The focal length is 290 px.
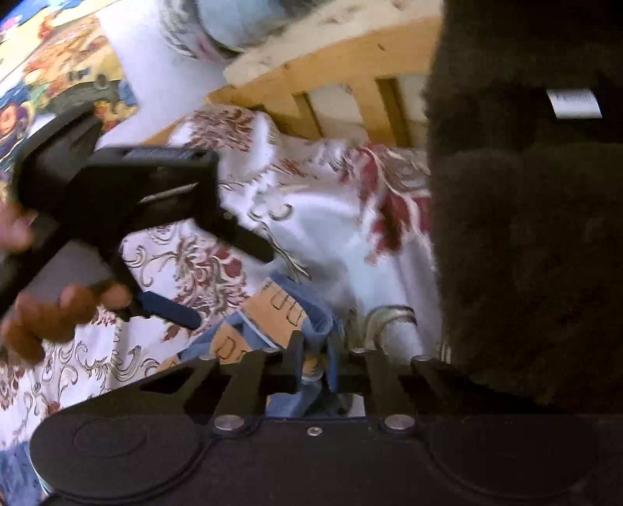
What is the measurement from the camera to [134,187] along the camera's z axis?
4.61 inches

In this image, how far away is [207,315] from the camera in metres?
0.297

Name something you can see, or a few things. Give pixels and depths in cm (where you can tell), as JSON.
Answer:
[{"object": "dark fleece blanket", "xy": [525, 234]}, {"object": "colourful poster", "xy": [58, 78]}, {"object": "pants", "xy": [280, 308], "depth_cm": 17.0}]

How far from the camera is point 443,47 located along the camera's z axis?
0.121 meters

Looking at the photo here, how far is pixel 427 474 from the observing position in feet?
0.130

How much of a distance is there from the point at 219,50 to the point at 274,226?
518mm

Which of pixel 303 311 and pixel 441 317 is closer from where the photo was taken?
pixel 441 317

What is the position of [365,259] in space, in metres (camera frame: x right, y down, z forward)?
(0.026, -0.004, 0.152)

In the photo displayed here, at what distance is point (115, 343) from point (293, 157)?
35.3cm

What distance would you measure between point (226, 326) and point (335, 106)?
362mm

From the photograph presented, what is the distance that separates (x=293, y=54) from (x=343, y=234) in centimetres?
37.7

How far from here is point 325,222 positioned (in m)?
0.214

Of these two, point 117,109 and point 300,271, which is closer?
point 300,271

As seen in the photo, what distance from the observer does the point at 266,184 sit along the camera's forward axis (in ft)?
1.213

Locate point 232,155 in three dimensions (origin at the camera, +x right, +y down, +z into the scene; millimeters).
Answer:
(-136, -185, 442)

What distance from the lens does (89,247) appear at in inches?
5.08

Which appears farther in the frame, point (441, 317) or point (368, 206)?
point (368, 206)

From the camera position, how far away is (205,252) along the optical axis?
0.364 metres
